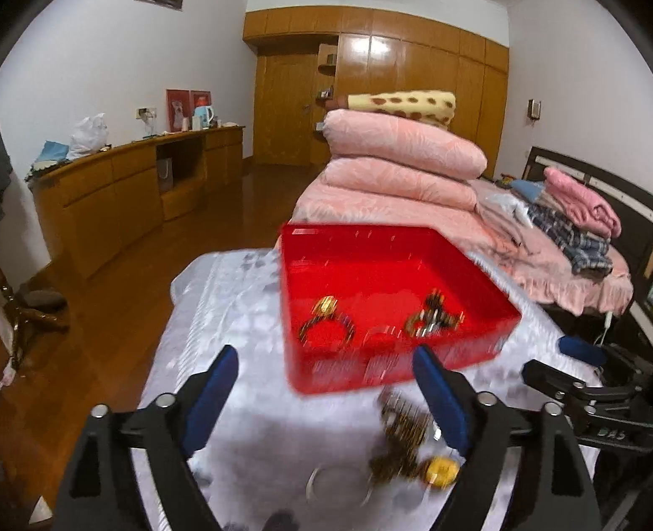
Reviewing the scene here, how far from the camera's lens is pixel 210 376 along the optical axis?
79 mm

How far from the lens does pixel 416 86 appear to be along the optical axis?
2.511 meters

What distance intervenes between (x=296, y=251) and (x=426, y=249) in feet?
0.706

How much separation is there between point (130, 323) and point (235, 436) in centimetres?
101.5

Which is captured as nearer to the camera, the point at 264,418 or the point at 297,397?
the point at 264,418

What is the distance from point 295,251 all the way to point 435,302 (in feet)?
0.688

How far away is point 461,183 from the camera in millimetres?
907

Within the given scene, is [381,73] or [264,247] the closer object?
[264,247]

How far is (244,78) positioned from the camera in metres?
2.800

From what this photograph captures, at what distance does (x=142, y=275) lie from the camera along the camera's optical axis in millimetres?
1099

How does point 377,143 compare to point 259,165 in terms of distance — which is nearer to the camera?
point 377,143

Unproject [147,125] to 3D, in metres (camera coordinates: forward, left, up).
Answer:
(1.516, 1.477, 1.186)

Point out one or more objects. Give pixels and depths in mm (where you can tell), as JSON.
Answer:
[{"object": "red tray", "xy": [368, 369], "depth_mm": 192}, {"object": "watch", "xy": [399, 424], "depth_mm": 174}, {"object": "bead bracelet", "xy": [326, 327]}, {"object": "chain", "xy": [433, 318]}, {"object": "gold ring", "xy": [326, 305]}]

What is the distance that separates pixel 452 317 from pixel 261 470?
27.6 cm

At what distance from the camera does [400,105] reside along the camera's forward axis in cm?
81.4

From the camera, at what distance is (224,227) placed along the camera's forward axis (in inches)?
64.10

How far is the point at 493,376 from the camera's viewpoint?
8.85 inches

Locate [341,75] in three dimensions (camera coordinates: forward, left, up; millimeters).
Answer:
(2578, -183, 2366)
